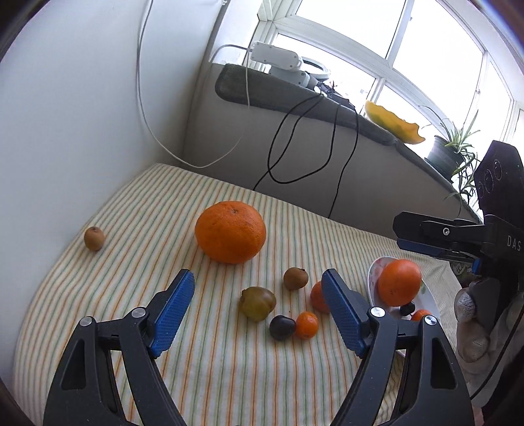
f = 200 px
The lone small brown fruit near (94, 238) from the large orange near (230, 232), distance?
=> 14.7 cm
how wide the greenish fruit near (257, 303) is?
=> 3.2 cm
